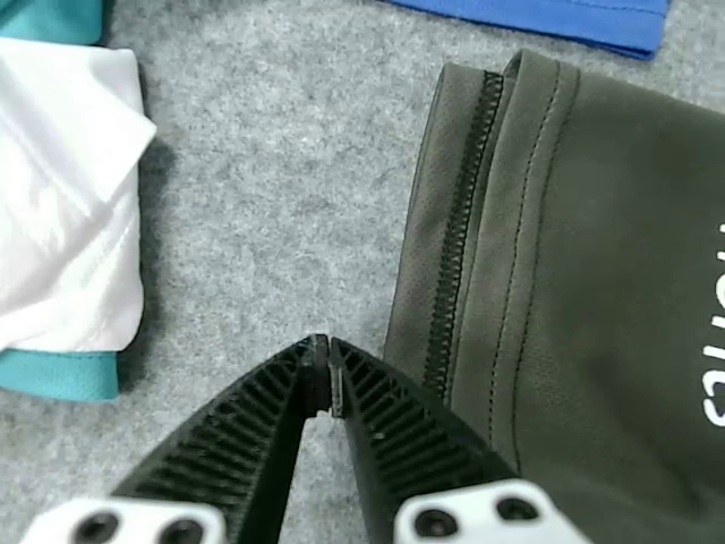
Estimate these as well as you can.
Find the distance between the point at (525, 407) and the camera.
about 0.144 meters
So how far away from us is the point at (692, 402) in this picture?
about 0.140 meters
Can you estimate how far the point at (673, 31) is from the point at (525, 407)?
about 0.125 meters
